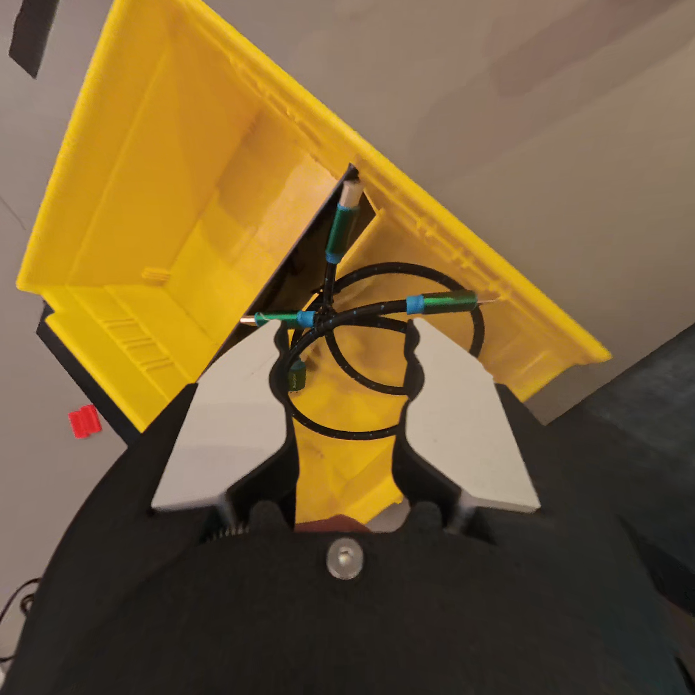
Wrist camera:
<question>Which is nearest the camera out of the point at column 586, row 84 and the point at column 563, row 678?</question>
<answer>point at column 563, row 678</answer>
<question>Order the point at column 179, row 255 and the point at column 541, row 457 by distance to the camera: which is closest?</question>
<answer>point at column 541, row 457</answer>
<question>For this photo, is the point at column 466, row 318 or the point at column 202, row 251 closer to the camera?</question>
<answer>point at column 466, row 318</answer>
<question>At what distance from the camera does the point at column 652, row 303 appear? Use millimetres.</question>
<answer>185</answer>
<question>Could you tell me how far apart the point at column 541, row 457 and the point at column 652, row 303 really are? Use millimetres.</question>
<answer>189</answer>
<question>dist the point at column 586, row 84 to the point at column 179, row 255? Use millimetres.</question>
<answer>326</answer>
